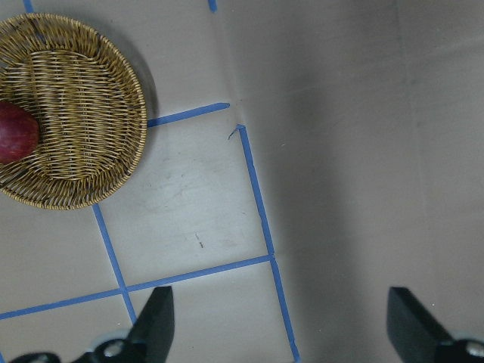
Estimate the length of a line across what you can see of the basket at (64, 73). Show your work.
Real size ≈ 24.1 cm
Edge pixels: (73, 20), (73, 208)
Size in pixels = 208 - 20 = 188 px
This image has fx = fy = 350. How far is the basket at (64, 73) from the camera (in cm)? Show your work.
Distance from the camera = focal length × real size / size in pixels = 350 × 24.1 / 188 = 44.9 cm
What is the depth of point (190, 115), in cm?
48.6
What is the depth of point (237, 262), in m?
0.531
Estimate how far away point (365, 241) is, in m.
0.524
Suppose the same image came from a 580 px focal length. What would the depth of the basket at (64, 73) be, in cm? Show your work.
Distance from the camera = focal length × real size / size in pixels = 580 × 24.1 / 188 = 74.4 cm
